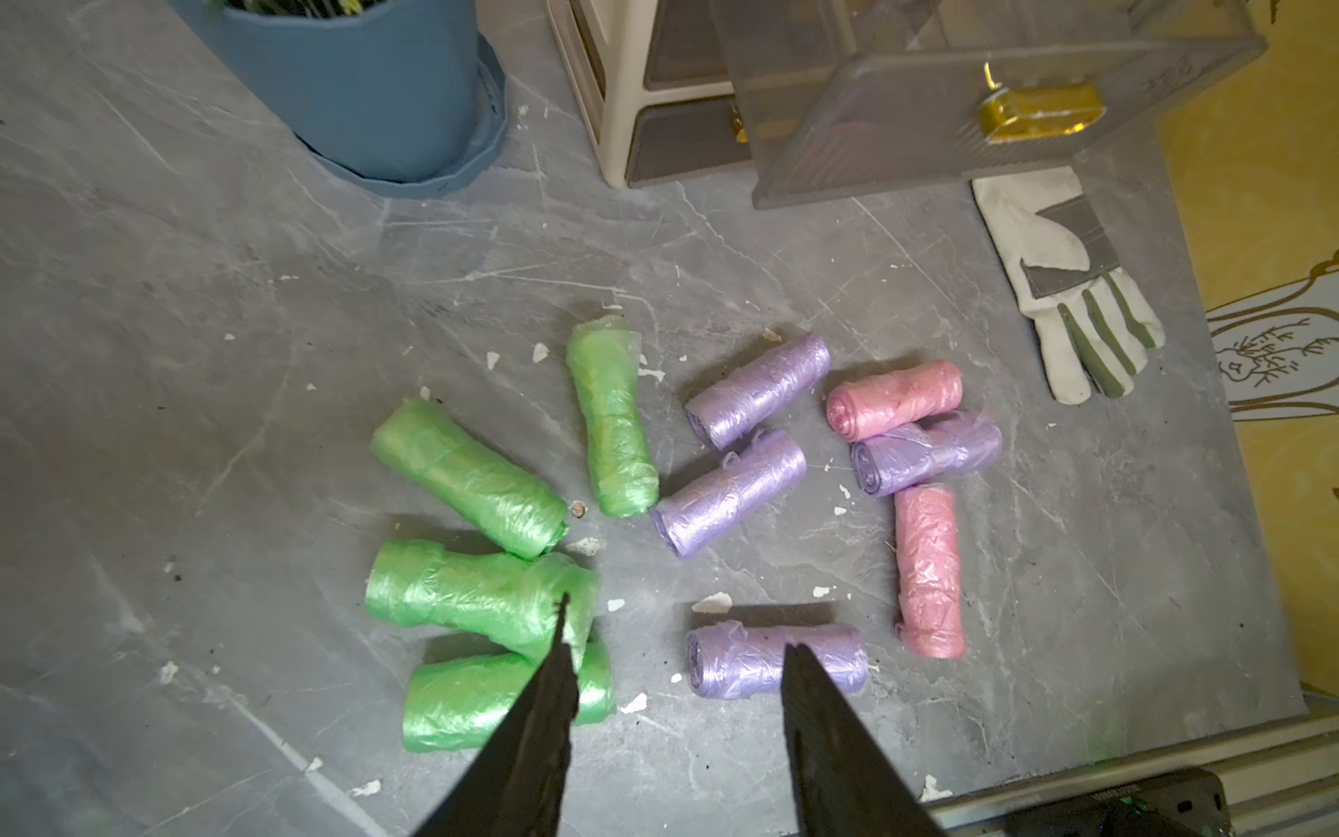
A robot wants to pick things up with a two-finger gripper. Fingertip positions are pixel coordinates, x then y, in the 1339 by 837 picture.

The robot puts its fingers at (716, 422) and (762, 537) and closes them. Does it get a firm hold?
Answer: No

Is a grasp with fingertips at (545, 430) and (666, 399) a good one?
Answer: Yes

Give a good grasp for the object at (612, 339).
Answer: [[679, 460], [759, 523]]

